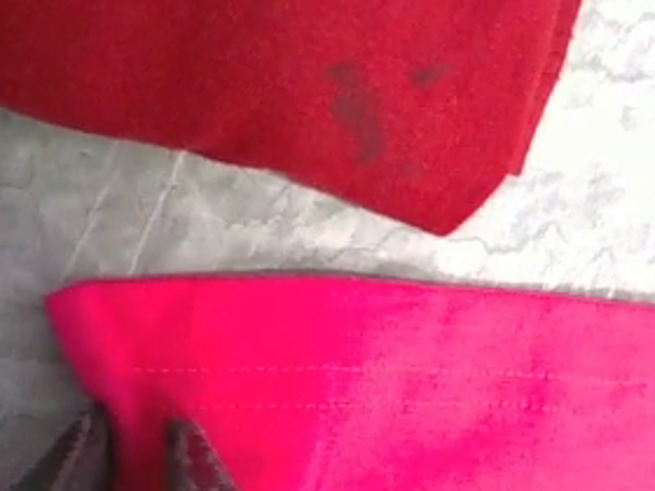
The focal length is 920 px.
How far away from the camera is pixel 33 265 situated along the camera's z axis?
0.138 meters

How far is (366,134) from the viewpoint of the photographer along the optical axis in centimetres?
13.9

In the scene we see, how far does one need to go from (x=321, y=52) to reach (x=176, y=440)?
60 millimetres

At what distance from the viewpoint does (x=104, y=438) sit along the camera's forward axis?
0.448 ft

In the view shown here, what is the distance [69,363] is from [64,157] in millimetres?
33

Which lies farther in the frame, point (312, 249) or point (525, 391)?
point (525, 391)

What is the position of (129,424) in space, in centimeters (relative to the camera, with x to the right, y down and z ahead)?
(-3.1, 2.8, 14.2)

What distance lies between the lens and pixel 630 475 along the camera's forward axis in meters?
0.205

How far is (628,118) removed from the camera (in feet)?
0.638

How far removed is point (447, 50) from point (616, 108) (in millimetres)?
64

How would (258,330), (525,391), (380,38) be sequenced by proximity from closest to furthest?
1. (380,38)
2. (258,330)
3. (525,391)

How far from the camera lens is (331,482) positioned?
0.544 feet

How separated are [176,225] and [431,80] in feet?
0.149

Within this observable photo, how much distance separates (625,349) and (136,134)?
0.397ft

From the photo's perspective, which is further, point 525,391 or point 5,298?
point 525,391

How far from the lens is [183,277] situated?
0.152 meters

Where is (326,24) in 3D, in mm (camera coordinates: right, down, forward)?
(-1, -30, 128)

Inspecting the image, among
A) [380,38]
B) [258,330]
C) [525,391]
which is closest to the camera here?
[380,38]

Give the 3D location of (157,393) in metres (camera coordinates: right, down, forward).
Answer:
(-0.027, 0.024, 0.144)

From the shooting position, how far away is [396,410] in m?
0.173

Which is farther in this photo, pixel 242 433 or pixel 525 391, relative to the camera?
pixel 525 391

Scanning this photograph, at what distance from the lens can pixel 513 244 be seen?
0.616ft

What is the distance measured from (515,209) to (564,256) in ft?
0.059
